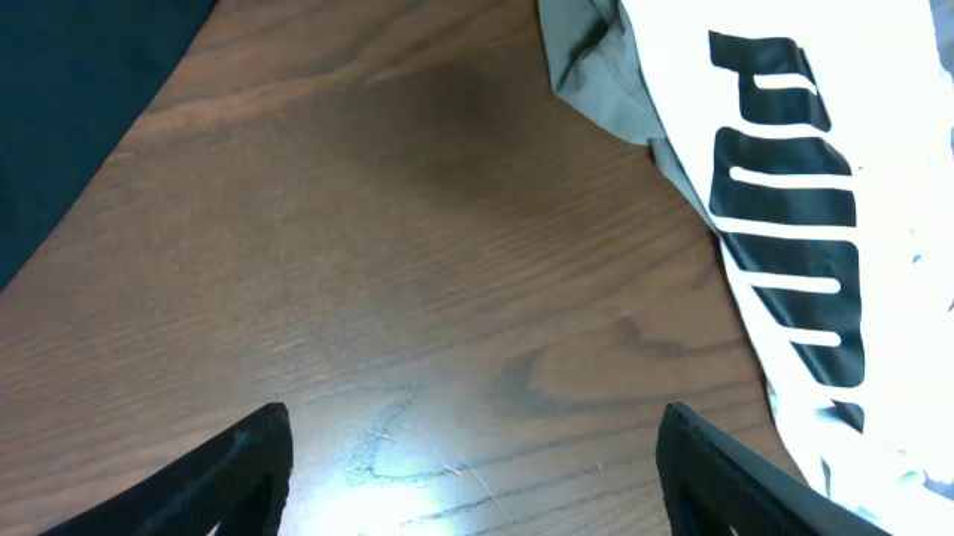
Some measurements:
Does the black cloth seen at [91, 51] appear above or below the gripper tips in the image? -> above
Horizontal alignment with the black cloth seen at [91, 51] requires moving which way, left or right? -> left
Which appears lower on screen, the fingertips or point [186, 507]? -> point [186, 507]
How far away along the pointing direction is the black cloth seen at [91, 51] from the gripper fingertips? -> 9.1in
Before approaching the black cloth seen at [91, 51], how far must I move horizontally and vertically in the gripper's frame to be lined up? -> left by 8.7in, up by 2.7in
